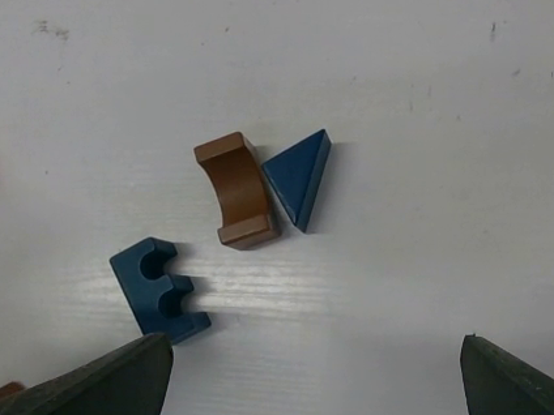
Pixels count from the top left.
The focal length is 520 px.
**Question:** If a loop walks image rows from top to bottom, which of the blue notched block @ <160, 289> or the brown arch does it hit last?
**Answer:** The blue notched block.

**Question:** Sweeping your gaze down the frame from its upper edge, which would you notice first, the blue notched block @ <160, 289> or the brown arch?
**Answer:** The brown arch.

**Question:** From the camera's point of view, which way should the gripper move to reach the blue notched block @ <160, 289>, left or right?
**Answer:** Left.

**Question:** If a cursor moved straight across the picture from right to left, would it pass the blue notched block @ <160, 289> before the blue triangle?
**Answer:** No.

